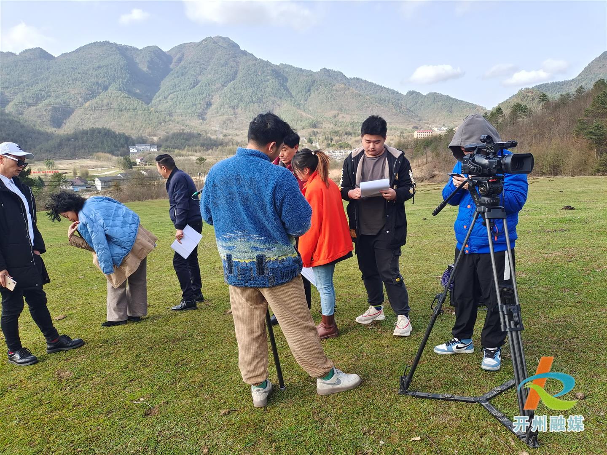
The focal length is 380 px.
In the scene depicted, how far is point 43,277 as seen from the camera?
4504 mm

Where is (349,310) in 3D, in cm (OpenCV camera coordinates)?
(64, 117, 538)

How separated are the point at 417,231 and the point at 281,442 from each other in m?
10.6

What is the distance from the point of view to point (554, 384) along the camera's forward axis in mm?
3193

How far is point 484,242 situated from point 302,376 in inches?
82.5

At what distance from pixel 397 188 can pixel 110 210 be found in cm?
379

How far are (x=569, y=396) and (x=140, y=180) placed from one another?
7280 centimetres

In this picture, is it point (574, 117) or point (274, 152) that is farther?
point (574, 117)

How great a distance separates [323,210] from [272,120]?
1.37 m

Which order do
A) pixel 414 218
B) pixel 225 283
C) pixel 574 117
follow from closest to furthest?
1. pixel 225 283
2. pixel 414 218
3. pixel 574 117

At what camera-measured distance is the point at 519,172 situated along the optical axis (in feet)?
8.48

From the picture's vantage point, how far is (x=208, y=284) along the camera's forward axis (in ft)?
24.4

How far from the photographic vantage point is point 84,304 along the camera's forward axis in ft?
21.3

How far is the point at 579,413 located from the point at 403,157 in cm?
283

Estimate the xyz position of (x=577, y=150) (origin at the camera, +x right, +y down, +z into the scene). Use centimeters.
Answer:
(3217, -907, 4475)

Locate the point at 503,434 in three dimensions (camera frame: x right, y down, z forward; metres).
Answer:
(1.39, 1.44, 2.64)

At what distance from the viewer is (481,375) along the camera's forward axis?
340 cm

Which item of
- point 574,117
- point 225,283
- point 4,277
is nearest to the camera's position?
point 4,277

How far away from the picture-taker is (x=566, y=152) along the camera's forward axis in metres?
44.3

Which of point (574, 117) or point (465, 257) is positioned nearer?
point (465, 257)

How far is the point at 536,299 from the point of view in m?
5.19

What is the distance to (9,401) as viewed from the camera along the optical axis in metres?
3.53
